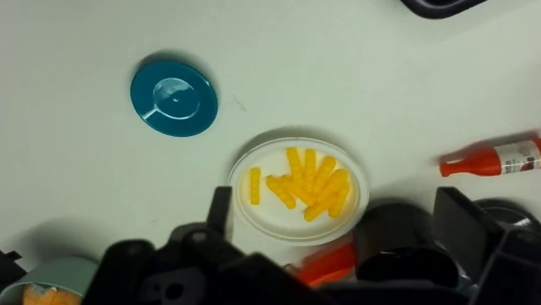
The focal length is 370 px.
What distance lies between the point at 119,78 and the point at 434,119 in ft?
1.19

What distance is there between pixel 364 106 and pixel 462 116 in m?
0.11

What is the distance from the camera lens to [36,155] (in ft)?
1.59

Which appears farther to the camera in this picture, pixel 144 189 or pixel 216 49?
pixel 144 189

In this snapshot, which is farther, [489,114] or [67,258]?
[67,258]

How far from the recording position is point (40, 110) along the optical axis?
44.5cm

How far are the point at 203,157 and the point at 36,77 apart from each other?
0.694 feet

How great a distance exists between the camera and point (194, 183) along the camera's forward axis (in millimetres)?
503

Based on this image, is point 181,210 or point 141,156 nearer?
point 141,156

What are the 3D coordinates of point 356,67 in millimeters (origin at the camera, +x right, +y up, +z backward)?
(91, 90, -399)

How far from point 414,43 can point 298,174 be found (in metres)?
0.20

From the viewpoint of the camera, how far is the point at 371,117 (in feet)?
1.42

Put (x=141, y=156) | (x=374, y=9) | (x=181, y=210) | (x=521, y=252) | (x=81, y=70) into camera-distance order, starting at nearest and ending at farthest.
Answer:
(x=521, y=252)
(x=374, y=9)
(x=81, y=70)
(x=141, y=156)
(x=181, y=210)

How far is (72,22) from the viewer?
383 mm

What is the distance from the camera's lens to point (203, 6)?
1.211ft

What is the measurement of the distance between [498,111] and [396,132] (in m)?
0.11

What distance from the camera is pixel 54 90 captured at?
0.43 metres

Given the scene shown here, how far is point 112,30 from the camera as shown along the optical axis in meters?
0.39

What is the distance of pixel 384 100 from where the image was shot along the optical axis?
1.378 feet

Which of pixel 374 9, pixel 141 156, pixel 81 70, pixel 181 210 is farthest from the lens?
pixel 181 210

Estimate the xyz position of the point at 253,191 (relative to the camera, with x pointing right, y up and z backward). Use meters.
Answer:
(-0.023, -0.052, -0.493)

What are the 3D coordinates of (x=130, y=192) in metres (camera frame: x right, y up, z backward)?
(-0.196, -0.056, -0.516)

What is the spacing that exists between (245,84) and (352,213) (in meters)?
0.22
